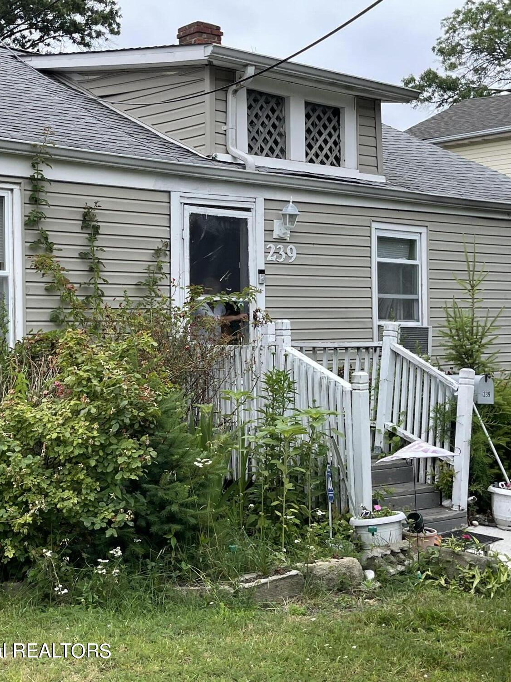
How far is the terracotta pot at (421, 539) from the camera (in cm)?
664.1
